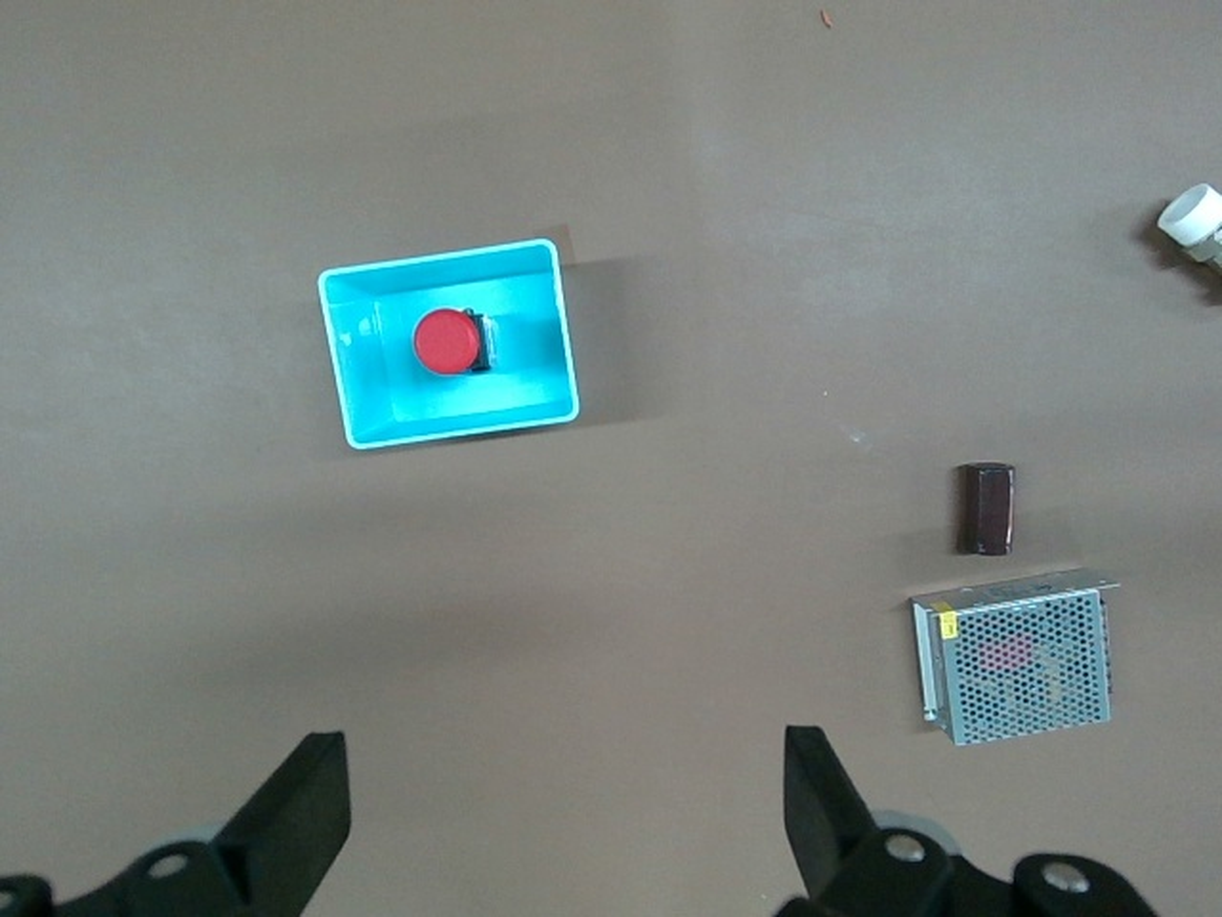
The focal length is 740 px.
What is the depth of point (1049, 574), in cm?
53.3
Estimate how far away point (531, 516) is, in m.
0.531
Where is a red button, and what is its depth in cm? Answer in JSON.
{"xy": [447, 335], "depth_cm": 43.4}
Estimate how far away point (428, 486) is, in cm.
52.8
